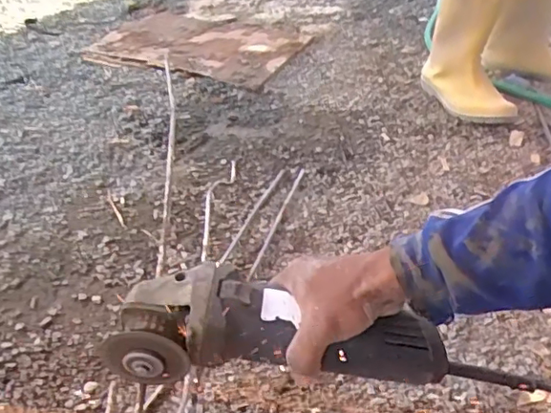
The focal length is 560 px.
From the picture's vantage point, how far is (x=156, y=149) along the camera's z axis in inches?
38.45

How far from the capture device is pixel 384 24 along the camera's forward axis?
1743 mm

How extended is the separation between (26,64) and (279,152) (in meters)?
0.615

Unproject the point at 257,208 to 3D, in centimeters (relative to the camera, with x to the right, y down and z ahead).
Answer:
(-2.7, 0.4, 85.1)

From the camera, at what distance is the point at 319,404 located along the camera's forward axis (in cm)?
58.1

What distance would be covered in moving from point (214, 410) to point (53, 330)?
8.36 inches

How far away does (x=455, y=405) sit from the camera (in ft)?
1.896

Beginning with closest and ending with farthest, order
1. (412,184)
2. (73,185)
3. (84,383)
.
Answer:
(84,383), (73,185), (412,184)

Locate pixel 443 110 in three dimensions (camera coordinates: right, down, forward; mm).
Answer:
(362, -206, 1206)

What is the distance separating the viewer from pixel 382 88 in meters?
1.281

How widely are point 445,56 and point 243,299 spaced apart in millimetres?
958

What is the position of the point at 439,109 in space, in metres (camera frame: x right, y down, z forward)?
(0.355, -0.209, 1.212)

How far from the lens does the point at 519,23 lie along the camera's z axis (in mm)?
1263

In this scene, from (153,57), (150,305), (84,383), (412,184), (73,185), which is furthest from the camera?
(153,57)

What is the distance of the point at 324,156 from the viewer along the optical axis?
1023 mm

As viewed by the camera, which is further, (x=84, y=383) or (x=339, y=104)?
(x=339, y=104)

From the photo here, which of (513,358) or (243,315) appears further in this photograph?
(513,358)

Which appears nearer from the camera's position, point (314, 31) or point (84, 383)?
point (84, 383)

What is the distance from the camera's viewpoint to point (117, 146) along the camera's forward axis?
0.951m

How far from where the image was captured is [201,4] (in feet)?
5.554

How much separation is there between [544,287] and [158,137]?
75.9cm

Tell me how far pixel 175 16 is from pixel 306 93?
0.536 m

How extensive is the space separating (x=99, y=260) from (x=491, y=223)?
51.7cm
